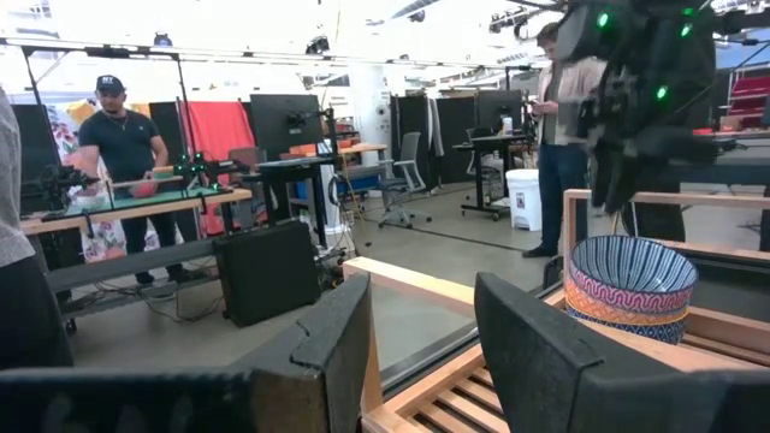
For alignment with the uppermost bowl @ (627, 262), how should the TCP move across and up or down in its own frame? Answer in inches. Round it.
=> 11 inches right, 6 inches down.
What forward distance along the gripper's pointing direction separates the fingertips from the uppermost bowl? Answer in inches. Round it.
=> Around 13 inches.
